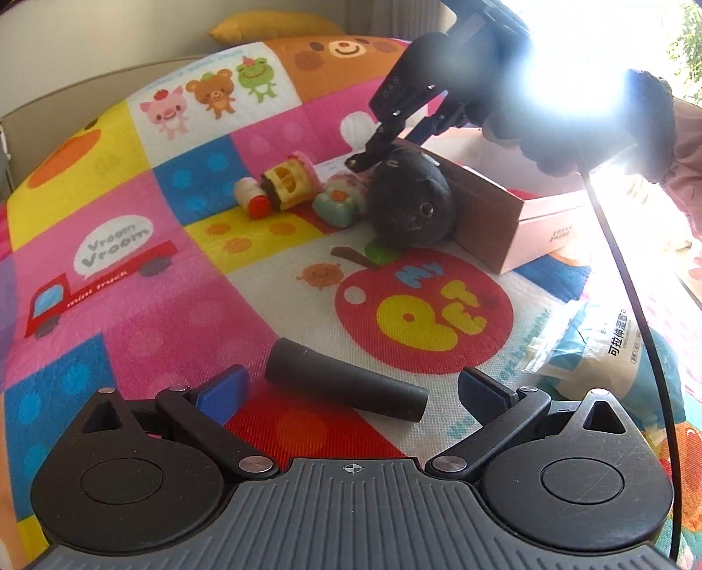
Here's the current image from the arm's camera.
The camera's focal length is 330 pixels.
Looking at this photo, is the blue-white packet seen at x=610, y=350 farther from the camera than the mint bear seen at x=340, y=205? Answer yes or no.
No.
Looking at this photo, is the black plush cat seen at x=410, y=203 farther from the camera than the yellow-pink toy seen at x=289, y=182? Answer yes or no.
No.
Looking at this photo, is the pink cardboard box seen at x=546, y=219 farther from the camera than the black cylinder seen at x=346, y=382? Answer yes or no.
Yes.
Looking at this photo, is pixel x=495, y=330 farther from the camera than pixel x=111, y=353? Answer yes or no.
Yes.
Looking at this photo, is pixel x=267, y=168 farther from the camera than pixel x=517, y=367? Answer yes or no.
Yes.
Looking at this photo, is pixel x=385, y=337 farther from the camera than pixel x=575, y=413? Answer yes or no.
Yes.
How far is pixel x=124, y=191 from where the picture was taken? Report lengths in centimetres. Reply in plain English.
It's about 27.4cm away.
